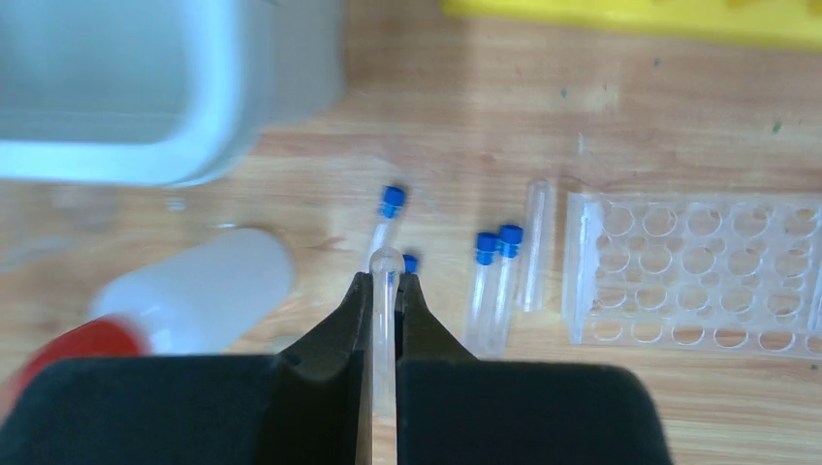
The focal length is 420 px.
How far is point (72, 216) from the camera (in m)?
0.31
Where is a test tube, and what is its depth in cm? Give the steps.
Pixel: (535, 261)
Endpoints: (529, 310), (543, 180)
Size in the image = sqrt((543 - 529)^2 + (310 - 180)^2) = 131 px
True size ≈ 7.9 cm
Distance from the camera = focal length * true size / size in the image = 420 * 7.9 / 131 = 25.3 cm
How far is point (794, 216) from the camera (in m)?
0.21
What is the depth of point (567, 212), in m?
0.23
